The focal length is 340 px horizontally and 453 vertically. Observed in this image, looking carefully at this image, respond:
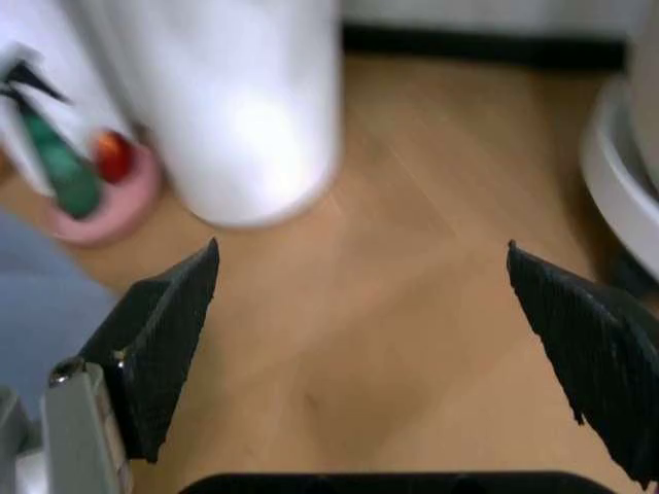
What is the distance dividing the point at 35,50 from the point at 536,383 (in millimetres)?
885

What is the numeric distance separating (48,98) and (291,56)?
44.7 cm

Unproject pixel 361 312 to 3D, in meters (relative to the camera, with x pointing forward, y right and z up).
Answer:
(0.478, 0.053, -0.069)

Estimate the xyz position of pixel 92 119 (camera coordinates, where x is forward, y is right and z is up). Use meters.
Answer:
(0.661, -0.471, 0.195)

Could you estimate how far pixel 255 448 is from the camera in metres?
0.403

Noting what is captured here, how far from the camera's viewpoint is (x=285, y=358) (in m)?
0.458

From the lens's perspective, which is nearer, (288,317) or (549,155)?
(288,317)

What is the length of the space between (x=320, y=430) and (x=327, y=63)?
1.377 ft

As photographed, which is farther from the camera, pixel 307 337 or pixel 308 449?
pixel 307 337

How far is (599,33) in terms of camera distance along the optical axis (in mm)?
674

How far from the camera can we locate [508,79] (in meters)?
0.719

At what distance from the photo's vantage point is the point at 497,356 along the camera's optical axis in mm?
421

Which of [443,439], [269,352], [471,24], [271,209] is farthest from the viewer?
[471,24]

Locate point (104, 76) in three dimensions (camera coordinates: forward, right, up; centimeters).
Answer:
(67.5, -45.6, 26.7)

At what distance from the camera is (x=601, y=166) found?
433 millimetres

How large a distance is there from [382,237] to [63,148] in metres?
0.584

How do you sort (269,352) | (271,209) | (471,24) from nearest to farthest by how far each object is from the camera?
(269,352)
(271,209)
(471,24)

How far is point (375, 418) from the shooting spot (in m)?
0.404

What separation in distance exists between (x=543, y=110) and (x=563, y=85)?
0.088 meters

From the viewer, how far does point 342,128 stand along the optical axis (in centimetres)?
70.5

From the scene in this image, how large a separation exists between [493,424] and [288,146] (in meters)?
0.408

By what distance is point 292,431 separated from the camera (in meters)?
0.408

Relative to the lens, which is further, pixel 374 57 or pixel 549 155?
pixel 374 57
